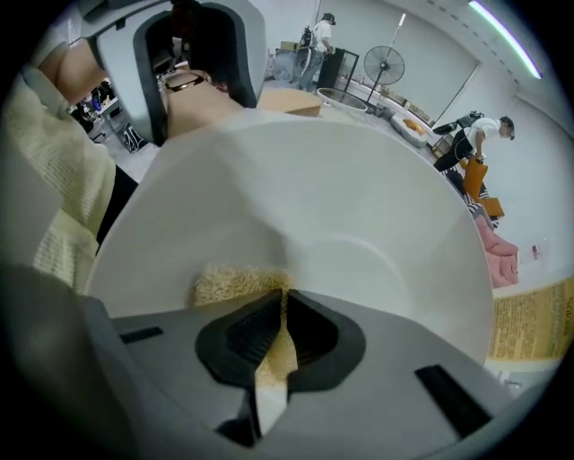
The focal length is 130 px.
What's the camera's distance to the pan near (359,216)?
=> I'd estimate 12.1 cm.
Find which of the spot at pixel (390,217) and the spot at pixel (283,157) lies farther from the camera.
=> The more distant is the spot at pixel (390,217).
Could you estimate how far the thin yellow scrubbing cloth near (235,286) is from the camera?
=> Looks like 11.5 cm.
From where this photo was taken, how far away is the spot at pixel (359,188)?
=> 11.0 cm or so.
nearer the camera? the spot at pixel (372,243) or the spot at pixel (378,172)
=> The spot at pixel (378,172) is closer to the camera.
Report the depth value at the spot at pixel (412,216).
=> 11.0 cm or so.
